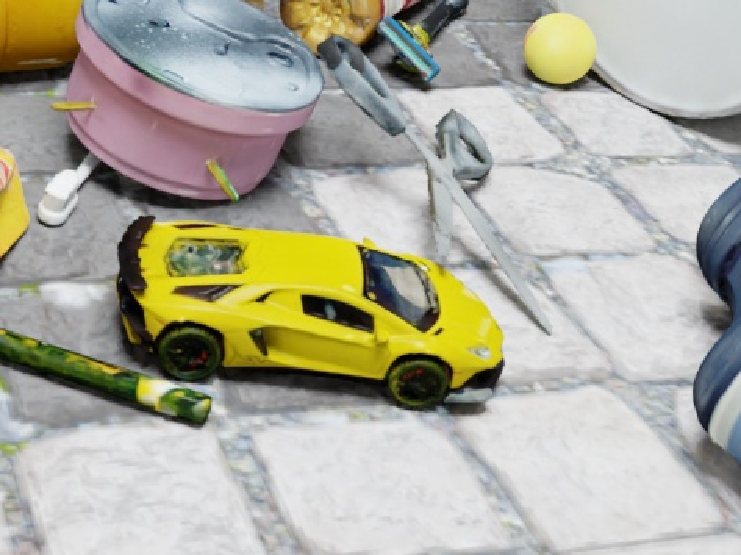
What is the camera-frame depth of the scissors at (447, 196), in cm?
65.0
